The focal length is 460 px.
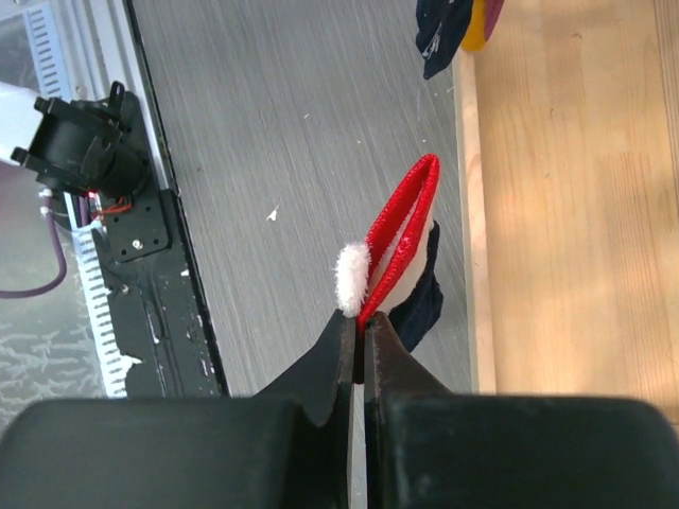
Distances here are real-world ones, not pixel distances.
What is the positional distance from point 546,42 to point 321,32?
25.7 centimetres

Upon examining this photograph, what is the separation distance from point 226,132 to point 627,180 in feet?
1.477

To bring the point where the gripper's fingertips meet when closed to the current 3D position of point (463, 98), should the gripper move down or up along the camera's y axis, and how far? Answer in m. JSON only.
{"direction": "up", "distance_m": 0.178}

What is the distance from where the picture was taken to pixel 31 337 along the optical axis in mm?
552

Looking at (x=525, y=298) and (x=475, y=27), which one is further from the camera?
(x=525, y=298)

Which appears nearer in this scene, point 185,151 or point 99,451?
point 99,451

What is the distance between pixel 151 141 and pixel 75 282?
187mm

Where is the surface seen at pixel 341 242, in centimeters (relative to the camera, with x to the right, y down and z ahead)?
(0.3, -1.3, 51.2)

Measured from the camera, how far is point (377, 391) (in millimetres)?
79

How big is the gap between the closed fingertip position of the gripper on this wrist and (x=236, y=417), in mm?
117

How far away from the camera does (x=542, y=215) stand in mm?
477

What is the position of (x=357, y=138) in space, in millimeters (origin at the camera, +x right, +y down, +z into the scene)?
(21, -132, 523)

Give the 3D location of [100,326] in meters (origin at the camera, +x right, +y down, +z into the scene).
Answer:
(-0.273, 0.082, 0.541)

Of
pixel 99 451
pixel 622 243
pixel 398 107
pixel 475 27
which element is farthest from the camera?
pixel 398 107

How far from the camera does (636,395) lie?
44.1 cm

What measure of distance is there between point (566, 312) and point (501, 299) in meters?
0.067

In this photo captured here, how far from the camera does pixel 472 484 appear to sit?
0.096 feet

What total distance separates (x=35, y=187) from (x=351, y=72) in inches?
15.96

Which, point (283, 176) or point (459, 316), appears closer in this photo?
point (459, 316)

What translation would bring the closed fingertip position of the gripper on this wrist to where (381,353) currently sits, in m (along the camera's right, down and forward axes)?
(0.003, 0.002, -0.049)

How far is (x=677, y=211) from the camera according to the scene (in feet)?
1.488

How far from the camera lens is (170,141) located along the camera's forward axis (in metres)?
0.560

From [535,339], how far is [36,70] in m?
0.675

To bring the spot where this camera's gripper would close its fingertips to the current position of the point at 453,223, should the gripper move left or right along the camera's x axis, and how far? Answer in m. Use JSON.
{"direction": "right", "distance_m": 0.119}

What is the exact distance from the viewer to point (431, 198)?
139 millimetres

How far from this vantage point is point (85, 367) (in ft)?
1.763

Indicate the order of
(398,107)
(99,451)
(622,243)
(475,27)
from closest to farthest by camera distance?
(99,451) < (475,27) < (622,243) < (398,107)
